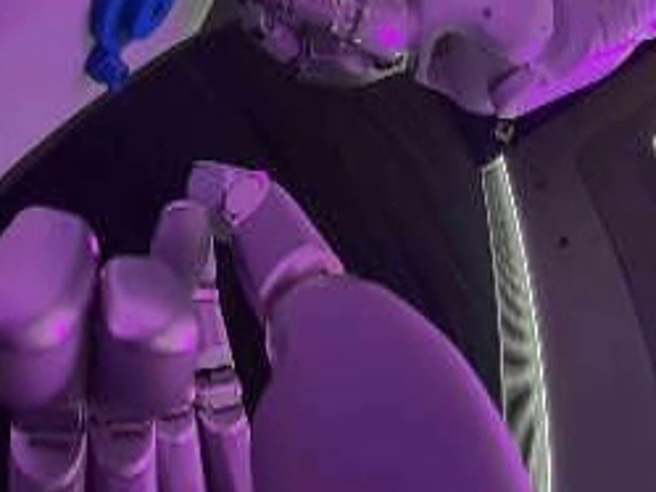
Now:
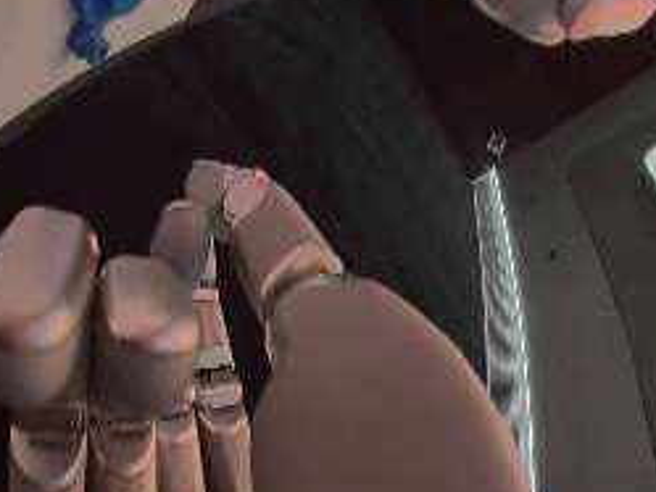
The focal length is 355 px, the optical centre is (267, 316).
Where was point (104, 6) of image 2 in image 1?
[123, 30]
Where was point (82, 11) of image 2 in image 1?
[101, 37]
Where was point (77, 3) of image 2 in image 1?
[96, 30]
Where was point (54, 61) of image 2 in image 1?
[72, 87]
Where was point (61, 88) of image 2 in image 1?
[80, 113]
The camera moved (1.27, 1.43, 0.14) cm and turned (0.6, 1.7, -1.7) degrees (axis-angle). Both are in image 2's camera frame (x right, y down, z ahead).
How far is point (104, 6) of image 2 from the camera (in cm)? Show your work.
Same point in image 1: (123, 30)
Lens distortion: too large to triangulate
Depth by eye ≈ 15.3 cm
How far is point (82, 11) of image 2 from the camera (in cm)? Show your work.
Same point in image 1: (101, 37)
Lens distortion: too large to triangulate
Depth by eye ≈ 14.5 cm
